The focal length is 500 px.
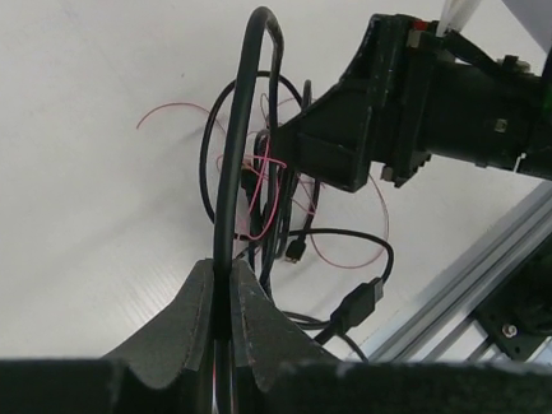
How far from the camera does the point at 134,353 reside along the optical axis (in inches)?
2.95

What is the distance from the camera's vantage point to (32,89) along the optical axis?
1.493 ft

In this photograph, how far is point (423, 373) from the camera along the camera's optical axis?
3.2 centimetres

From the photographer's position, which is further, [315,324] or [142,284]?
[315,324]

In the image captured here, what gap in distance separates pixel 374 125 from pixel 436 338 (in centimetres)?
31.3

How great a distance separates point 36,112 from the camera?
0.45 metres

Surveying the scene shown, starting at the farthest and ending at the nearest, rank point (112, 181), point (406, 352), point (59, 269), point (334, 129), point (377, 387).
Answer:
point (406, 352), point (112, 181), point (59, 269), point (334, 129), point (377, 387)

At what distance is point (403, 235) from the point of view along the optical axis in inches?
21.41

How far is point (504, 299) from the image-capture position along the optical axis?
1.812ft

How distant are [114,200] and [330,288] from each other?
22.8cm

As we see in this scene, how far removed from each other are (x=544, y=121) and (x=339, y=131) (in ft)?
0.35

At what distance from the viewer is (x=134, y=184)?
0.46m

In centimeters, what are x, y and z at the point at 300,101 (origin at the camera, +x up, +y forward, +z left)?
(11.4, 54.7, -2.2)

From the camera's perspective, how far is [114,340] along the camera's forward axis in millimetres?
413

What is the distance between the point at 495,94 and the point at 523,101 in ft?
0.05

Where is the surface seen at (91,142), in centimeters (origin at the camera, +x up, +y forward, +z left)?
(6.2, 45.9, 18.1)

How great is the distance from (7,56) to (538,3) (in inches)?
28.17

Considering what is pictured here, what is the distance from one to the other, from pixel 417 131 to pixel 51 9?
1.324 ft

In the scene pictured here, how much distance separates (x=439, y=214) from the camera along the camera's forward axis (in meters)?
0.57

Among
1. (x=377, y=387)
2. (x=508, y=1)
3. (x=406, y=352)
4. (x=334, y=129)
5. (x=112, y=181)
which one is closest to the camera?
(x=377, y=387)

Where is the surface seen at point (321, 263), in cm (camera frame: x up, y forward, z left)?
(-5.8, 50.1, -4.2)

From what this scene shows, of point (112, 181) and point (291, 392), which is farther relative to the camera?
point (112, 181)

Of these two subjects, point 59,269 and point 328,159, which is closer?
point 328,159
